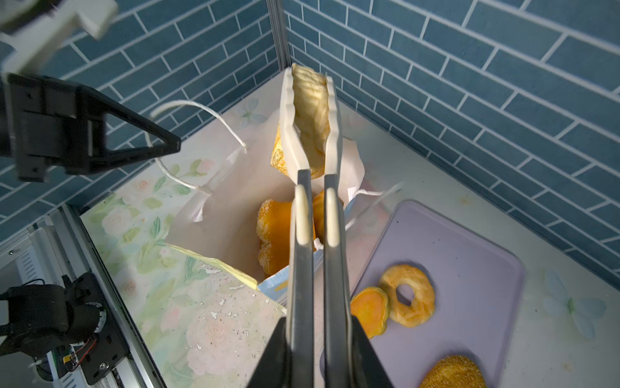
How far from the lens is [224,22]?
0.565m

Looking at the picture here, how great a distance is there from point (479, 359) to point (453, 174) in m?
0.371

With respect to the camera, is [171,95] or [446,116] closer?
[446,116]

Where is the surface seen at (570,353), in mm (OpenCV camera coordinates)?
(454, 248, 385)

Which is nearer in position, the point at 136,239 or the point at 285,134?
the point at 285,134

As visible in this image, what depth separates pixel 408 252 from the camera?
465mm

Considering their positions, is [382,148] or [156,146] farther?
[382,148]

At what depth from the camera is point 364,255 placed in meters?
0.469

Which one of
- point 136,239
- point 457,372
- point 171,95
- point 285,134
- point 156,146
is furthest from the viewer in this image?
point 171,95

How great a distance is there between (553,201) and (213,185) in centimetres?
60.4

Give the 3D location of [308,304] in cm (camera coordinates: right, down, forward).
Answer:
(-0.2, 3.2, 7.3)

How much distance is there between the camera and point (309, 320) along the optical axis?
70mm

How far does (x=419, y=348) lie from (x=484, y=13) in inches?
20.53

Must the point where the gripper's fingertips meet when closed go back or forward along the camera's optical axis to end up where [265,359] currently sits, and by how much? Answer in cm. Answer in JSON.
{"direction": "back", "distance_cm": 3.4}

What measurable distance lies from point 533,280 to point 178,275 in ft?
2.406

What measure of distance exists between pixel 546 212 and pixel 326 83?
1.820ft

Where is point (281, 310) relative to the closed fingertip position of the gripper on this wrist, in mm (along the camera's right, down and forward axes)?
(-67, 148, 340)

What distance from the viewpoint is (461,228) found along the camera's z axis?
47.3cm

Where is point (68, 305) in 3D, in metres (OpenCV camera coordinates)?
(-0.440, 0.168, 0.387)

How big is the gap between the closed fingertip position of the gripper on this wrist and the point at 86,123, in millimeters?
218

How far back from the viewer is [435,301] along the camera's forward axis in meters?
0.425

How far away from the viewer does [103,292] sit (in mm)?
461

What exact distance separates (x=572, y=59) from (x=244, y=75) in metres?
0.725

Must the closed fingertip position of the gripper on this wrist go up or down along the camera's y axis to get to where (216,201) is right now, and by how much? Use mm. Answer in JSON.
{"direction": "up", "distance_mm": 53}

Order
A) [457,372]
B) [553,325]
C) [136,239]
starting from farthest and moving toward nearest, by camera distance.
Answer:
[136,239]
[553,325]
[457,372]

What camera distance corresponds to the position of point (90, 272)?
1.563ft

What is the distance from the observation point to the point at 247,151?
0.911 ft
